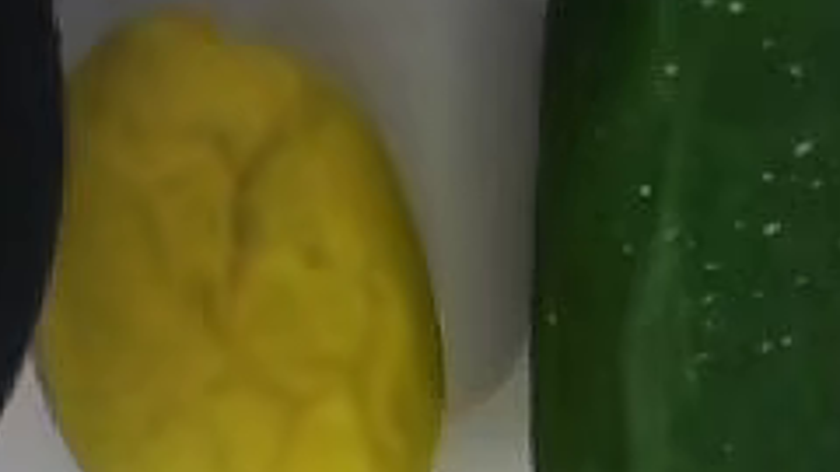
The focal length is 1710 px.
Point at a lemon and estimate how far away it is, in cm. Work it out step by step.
Location: (236, 333)
Endpoints: (55, 280), (434, 326)
Apparent span = √((434 − 55)² + (326 − 280)²) = 382 px
Real span ≈ 5.1 cm
Depth = focal length × real span / apparent span = 1710 × 5.1 / 382 = 22.8 cm
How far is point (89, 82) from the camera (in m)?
0.238
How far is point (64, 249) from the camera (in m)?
0.235
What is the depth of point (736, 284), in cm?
21.4
